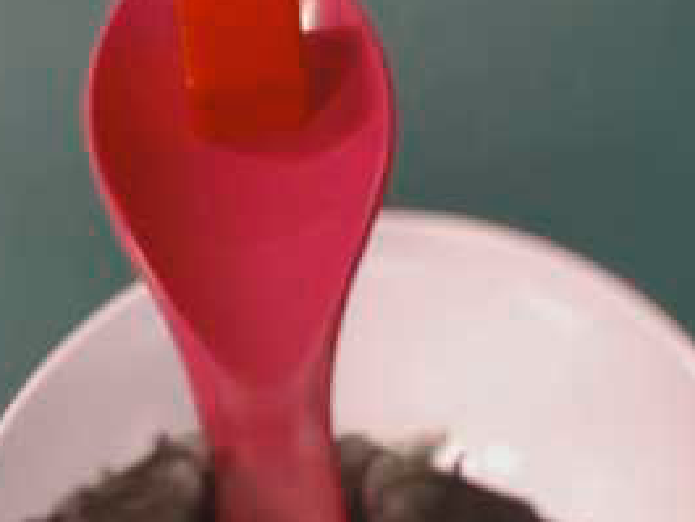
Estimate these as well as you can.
Can you tell if the surface at column 17, row 502 is more than 20 centimetres away from the camera?
(A) No
(B) Yes
(B)

Can you measure the surface at column 420, row 98 to the surface at column 27, row 489?
(A) 16.7 centimetres
(B) 51.9 centimetres
(C) 29.4 centimetres
(A)

Depth to the surface at column 90, row 268, please.
(A) 20.2 centimetres
(B) 43.7 centimetres
(C) 9.3 centimetres
(B)

Guess how far the surface at column 420, row 98 is from the lens.
(A) 24.6 centimetres
(B) 45.5 centimetres
(B)

More than 20 centimetres between the camera and the surface at column 27, row 489?
(A) Yes
(B) No
(A)

Depth estimate for the surface at column 489, row 6, please.
(A) 86.6 centimetres
(B) 47.0 centimetres
(B)

Any idea how far the surface at column 455, row 418 is from the surface at column 90, row 268?
(A) 16.8 centimetres
(B) 11.5 centimetres
(B)

Which is further off, the surface at column 455, row 418 or the surface at column 633, row 166?
(A) the surface at column 455, row 418
(B) the surface at column 633, row 166
(B)

